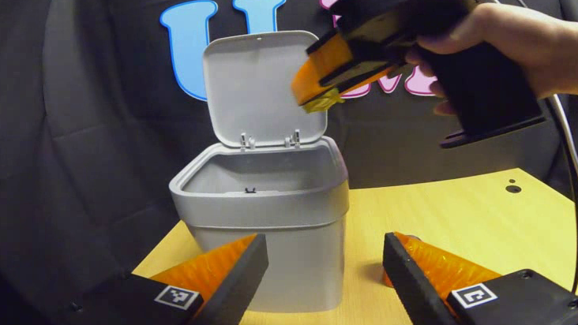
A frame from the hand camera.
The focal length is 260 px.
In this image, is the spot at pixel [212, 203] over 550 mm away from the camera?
Nope
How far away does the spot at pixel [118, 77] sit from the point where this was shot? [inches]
24.3 in
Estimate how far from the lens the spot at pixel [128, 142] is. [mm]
727 mm
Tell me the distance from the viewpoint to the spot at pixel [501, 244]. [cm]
39.7 cm
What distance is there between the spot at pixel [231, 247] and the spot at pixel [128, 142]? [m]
0.793 m
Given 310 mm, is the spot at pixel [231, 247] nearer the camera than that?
Yep
